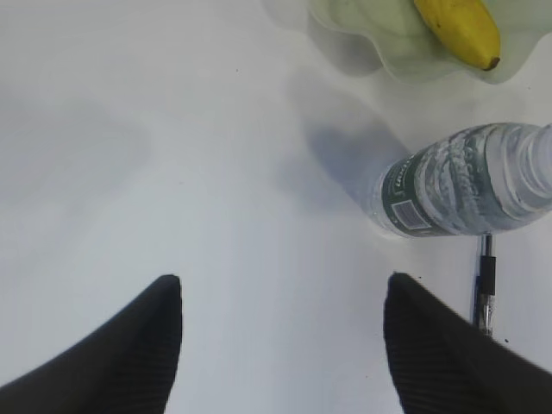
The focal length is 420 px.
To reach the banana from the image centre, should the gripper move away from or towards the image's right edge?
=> towards
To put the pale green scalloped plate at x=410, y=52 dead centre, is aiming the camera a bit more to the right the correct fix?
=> yes
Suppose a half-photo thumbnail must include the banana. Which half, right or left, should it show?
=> right
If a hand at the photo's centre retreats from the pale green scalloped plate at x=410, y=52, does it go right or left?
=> left
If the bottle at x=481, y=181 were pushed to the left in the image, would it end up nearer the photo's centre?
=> yes
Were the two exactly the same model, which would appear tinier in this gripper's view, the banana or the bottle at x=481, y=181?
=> the banana
